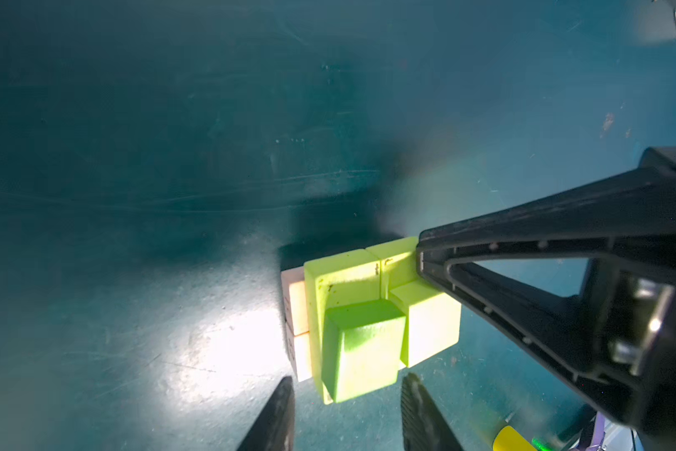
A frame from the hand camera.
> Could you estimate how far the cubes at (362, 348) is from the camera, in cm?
10.9 centimeters
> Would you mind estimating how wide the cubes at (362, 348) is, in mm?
32 millimeters
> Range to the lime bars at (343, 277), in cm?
11.4 centimeters
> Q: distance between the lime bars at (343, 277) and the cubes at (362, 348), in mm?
26 millimeters
